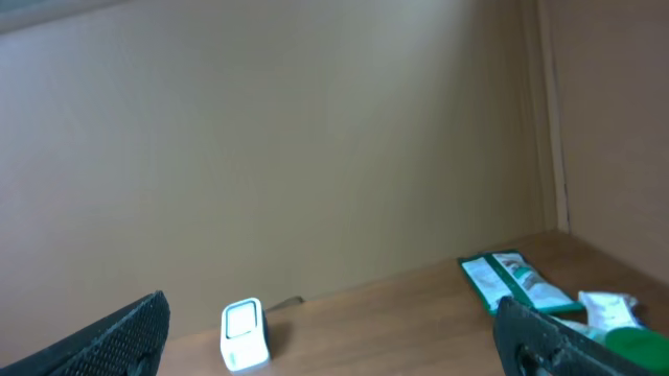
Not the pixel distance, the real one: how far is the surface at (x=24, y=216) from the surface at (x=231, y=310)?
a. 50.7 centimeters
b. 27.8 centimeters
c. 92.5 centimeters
a. 50.7 centimeters
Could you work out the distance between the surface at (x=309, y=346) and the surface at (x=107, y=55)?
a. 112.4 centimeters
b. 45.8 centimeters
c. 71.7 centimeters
c. 71.7 centimeters
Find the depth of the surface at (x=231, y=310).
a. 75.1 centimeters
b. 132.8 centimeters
a. 75.1 centimeters
